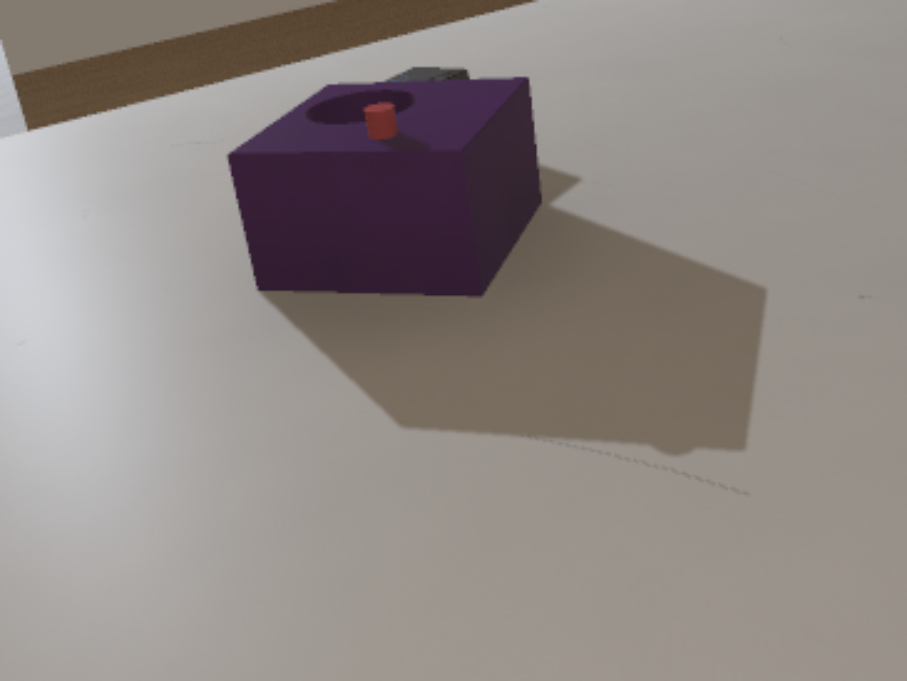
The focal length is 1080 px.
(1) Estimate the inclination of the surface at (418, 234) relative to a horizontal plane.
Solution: 90°
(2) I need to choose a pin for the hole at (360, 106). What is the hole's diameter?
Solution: 3 centimeters
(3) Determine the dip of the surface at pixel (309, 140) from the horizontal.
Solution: 1°
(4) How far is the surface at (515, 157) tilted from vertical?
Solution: 0°
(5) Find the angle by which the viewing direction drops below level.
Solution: 28°
